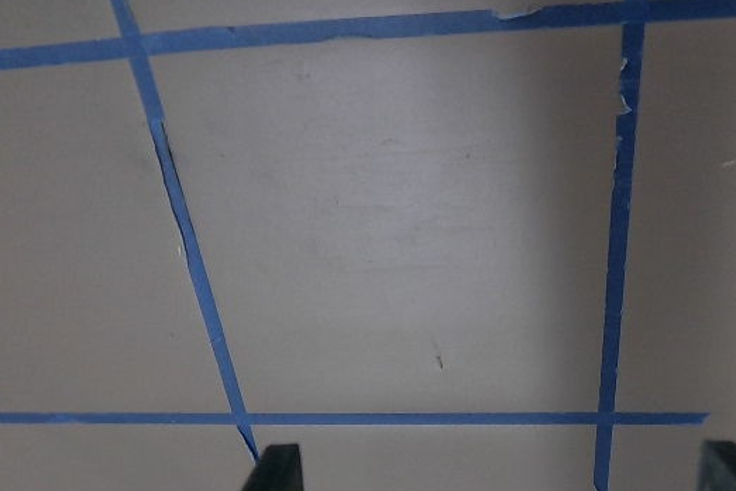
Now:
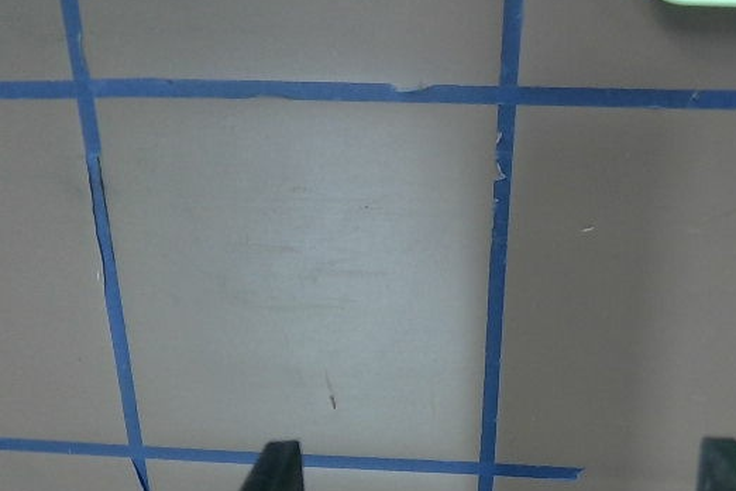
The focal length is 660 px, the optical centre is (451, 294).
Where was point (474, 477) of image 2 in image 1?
[592, 427]
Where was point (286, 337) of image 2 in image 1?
[386, 301]
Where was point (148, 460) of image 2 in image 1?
[254, 426]
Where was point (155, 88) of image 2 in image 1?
[216, 38]
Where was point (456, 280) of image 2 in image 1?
[572, 229]
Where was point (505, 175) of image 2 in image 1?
[630, 108]
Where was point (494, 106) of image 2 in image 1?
[617, 27]
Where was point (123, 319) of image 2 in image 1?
[211, 293]
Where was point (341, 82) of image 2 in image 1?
[433, 12]
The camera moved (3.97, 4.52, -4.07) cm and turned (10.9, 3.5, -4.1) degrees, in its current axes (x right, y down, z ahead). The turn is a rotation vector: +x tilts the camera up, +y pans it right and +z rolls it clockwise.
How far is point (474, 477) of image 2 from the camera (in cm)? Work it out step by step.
Same point in image 1: (592, 427)
Lens distortion: small
Corrected for the turn = (592, 427) rotated by (-10.9, -3.5, 4.1) degrees = (543, 571)
Shift in y = 571 - 477 = 94 px
Pixels from centre = 571 - 294 = 277 px
Depth = (focal length * move down - pixels from centre * move ahead) / shift = (660 * 4.52 - 277 * (-4.07)) / 94 = (2983.2 - (-1127.39)) / 94 = 4110.59 / 94 = 43.7 cm
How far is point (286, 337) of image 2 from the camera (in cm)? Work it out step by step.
Same point in image 1: (386, 301)
Lens distortion: small
Corrected for the turn = (386, 301) rotated by (-10.9, -3.5, 4.1) degrees = (338, 423)
Shift in y = 423 - 337 = 86 px
Pixels from centre = 423 - 294 = 129 px
Depth = (focal length * move down - pixels from centre * move ahead) / shift = (660 * 4.52 - 129 * (-4.07)) / 86 = (2983.2 - (-525.03)) / 86 = 3508.23 / 86 = 40.8 cm
